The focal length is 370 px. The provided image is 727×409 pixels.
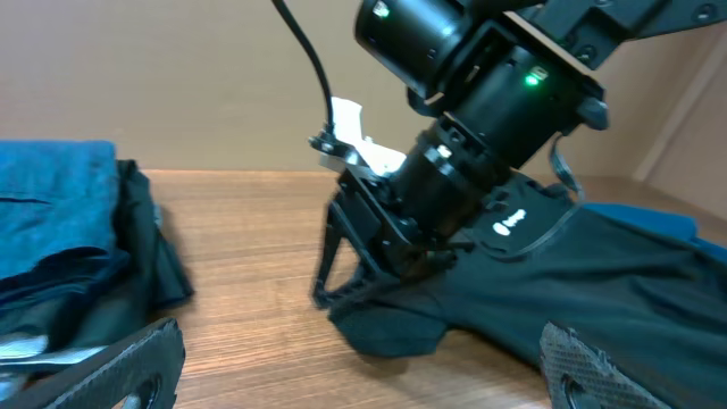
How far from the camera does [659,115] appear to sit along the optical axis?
0.874m

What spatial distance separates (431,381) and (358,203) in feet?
0.585

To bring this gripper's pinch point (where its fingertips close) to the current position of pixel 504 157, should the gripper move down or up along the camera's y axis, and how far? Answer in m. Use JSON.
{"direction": "up", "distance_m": 0.060}

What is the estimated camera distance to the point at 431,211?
0.215 m

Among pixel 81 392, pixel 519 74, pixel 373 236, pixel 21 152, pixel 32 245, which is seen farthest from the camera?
pixel 21 152

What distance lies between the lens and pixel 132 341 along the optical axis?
0.254ft

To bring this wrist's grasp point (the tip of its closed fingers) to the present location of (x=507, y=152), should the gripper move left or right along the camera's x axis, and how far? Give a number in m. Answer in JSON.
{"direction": "right", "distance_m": 0.078}

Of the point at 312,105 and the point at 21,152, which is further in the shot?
the point at 312,105

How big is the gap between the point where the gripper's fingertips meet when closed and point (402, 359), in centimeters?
24.8

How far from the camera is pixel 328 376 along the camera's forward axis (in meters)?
0.293

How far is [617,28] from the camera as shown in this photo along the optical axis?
151 millimetres

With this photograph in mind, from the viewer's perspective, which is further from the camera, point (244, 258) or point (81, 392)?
point (244, 258)

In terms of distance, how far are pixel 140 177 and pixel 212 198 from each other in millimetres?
106

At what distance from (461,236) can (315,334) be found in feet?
0.540

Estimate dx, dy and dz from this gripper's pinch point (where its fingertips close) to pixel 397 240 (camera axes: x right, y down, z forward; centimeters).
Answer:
(1.9, -1.5, 10.5)

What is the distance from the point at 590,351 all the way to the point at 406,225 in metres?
0.137

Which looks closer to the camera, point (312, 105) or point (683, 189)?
point (312, 105)

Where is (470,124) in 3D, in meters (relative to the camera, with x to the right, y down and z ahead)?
(0.058, -0.044, 0.200)

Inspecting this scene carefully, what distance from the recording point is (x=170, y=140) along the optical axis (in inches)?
21.70

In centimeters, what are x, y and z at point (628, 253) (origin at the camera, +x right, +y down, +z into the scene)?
(36.6, 6.7, 50.6)

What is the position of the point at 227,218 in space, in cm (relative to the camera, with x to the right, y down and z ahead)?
(-17.4, 1.7, 47.0)

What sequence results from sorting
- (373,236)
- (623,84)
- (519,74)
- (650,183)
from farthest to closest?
1. (650,183)
2. (623,84)
3. (373,236)
4. (519,74)

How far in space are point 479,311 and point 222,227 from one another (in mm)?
313

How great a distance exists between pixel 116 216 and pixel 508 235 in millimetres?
462

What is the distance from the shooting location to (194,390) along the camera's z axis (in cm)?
26.5

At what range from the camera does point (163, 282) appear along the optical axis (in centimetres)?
31.3

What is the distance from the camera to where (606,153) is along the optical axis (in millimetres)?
890
